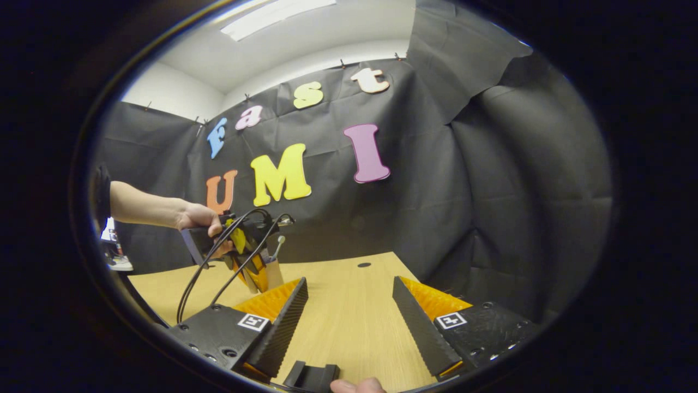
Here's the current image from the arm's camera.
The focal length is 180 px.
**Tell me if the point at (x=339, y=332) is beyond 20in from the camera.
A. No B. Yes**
A. No

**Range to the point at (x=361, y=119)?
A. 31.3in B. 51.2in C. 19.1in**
A. 31.3in

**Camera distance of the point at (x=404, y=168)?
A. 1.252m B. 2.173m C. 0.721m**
C. 0.721m

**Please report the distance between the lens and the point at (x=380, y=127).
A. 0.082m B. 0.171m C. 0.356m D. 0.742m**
D. 0.742m

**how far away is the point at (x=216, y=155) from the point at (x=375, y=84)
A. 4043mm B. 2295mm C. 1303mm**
C. 1303mm

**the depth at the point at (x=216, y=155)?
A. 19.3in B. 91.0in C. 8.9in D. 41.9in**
D. 41.9in

